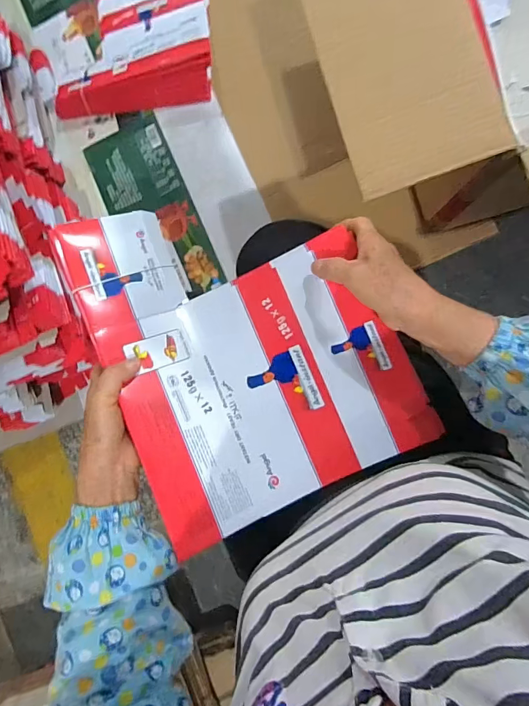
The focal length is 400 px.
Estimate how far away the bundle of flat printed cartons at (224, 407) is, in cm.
42.2
